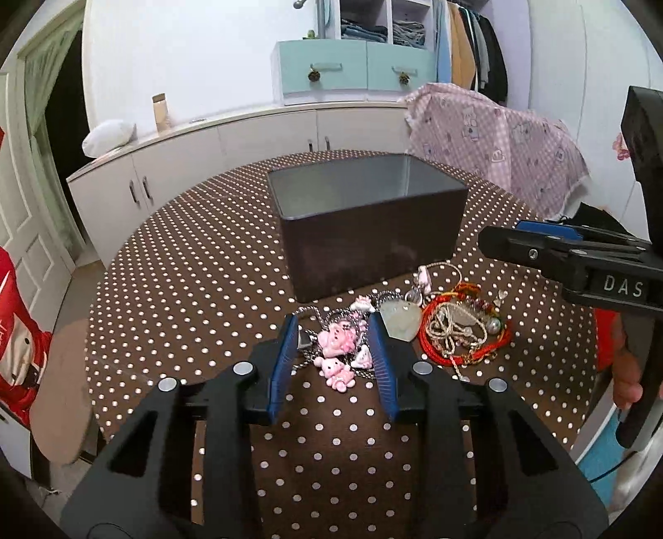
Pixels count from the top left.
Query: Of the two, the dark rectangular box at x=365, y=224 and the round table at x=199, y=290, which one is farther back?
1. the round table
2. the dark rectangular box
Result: 1.
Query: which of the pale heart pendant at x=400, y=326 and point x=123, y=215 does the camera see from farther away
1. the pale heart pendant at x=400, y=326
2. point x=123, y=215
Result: 2.
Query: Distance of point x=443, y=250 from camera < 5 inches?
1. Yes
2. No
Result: 2.
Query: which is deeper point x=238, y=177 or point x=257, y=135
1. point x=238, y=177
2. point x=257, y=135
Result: 2.
